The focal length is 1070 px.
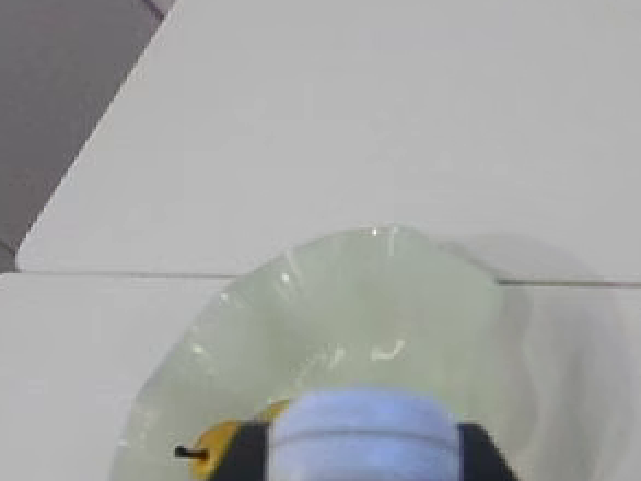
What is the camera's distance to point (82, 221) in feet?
2.82

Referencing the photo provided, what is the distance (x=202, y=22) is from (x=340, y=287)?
463mm

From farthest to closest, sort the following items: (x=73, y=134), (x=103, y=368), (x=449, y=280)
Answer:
(x=73, y=134) > (x=103, y=368) > (x=449, y=280)

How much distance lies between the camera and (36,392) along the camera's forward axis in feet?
2.45

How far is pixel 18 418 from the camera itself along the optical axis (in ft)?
2.42

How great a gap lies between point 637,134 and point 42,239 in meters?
0.50

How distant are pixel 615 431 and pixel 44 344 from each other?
0.45 m

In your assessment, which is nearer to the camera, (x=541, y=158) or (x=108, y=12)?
(x=541, y=158)

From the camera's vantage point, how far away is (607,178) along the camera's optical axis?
56.6 cm

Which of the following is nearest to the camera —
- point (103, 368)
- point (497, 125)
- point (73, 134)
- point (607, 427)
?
point (607, 427)

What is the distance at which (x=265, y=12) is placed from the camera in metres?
0.91

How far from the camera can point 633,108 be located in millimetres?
587

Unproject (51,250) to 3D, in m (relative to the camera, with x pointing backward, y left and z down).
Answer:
(-0.861, 0.213, 0.008)

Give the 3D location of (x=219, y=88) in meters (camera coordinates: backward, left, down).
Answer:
(-0.869, 0.081, -0.123)

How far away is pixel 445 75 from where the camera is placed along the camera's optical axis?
70.6 centimetres

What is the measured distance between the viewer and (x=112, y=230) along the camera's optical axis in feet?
2.71

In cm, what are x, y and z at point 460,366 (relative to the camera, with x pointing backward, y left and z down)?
(-51.6, -6.8, 6.1)

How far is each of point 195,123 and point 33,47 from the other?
687 millimetres

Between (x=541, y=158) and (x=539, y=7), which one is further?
(x=539, y=7)

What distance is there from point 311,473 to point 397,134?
0.61 meters

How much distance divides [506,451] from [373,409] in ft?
1.34

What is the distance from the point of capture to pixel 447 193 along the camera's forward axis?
2.073ft

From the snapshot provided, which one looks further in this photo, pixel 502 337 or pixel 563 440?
pixel 502 337
